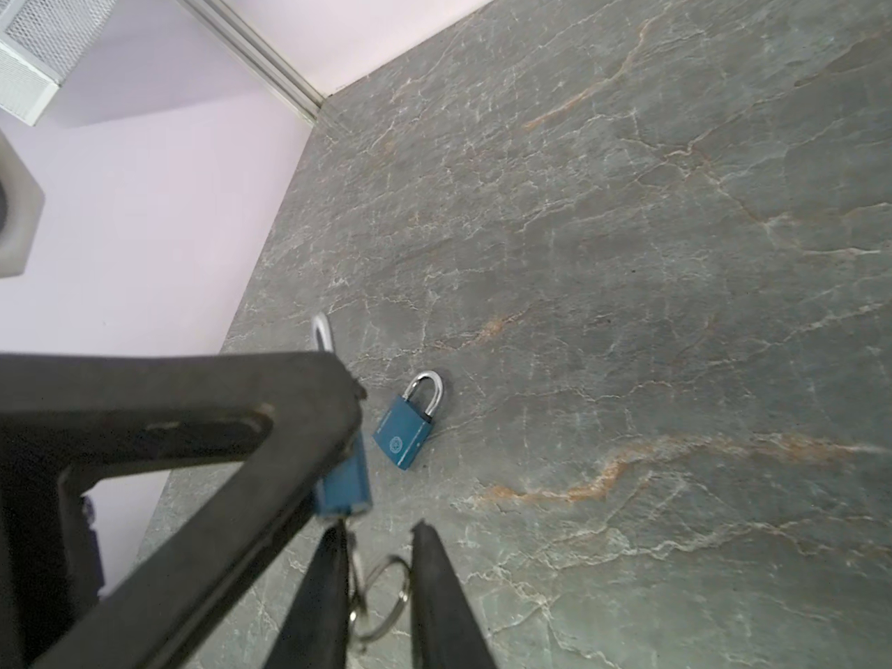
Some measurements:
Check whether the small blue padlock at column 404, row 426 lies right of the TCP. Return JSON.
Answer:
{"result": true}
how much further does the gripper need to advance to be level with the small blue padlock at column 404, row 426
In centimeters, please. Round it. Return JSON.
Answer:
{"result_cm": 18}
